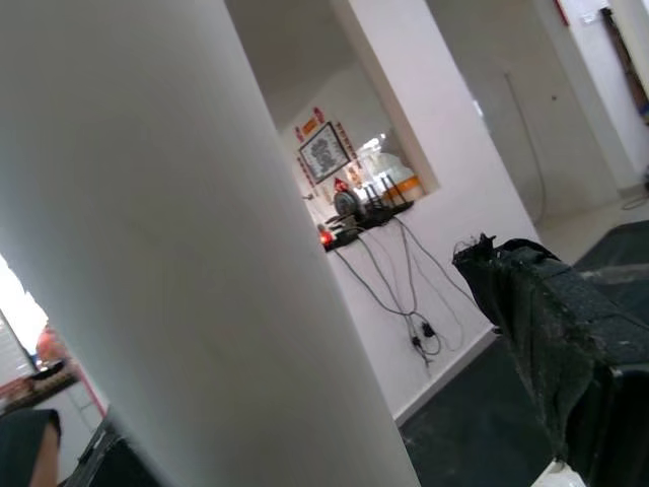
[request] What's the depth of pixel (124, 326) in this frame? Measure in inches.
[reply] 2.4in
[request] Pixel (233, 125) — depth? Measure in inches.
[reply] 2.5in
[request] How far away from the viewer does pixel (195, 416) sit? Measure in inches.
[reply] 2.5in
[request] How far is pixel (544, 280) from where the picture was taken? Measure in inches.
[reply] 3.0in
